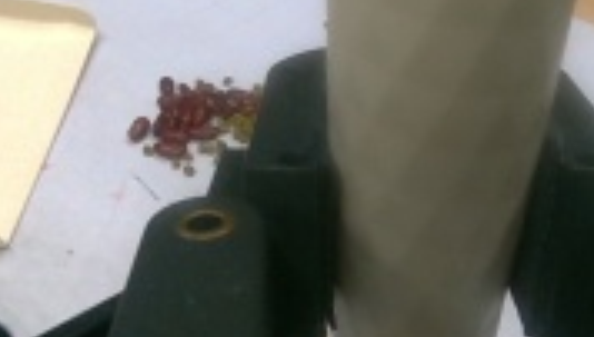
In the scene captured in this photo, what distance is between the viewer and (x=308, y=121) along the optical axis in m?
0.087

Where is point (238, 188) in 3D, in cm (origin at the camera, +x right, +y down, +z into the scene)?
(-0.6, 0.2, 8.3)

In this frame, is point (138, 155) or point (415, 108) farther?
point (138, 155)

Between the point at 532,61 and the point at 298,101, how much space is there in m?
0.034

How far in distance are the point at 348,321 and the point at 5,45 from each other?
0.384 meters

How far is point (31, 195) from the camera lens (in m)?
0.348

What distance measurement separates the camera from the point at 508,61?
6.5 centimetres

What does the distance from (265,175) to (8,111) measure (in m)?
0.341

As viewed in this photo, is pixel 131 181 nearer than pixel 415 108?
No

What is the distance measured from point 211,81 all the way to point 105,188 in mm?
96

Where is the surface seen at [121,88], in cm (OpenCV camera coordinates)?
(-9.6, -4.5, 40.9)

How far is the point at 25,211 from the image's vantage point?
1.114 feet

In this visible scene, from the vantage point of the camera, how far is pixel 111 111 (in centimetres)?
39.4

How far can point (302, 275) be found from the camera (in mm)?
82

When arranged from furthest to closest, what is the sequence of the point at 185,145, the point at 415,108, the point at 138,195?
the point at 185,145 → the point at 138,195 → the point at 415,108

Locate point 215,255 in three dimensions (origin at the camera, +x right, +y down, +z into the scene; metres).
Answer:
(-0.007, 0.008, 0.069)

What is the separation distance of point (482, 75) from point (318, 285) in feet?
0.102

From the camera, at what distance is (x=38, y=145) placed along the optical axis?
0.371 metres

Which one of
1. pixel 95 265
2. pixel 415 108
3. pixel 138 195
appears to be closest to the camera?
pixel 415 108

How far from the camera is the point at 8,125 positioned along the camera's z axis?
37.7 centimetres

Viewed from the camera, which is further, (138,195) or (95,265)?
(138,195)

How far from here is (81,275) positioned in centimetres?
31.2
